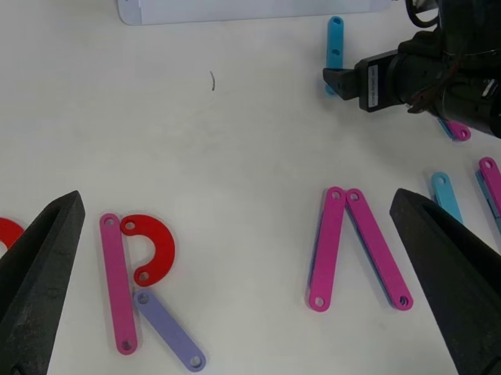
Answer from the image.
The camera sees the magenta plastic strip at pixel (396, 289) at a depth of 384 millimeters.
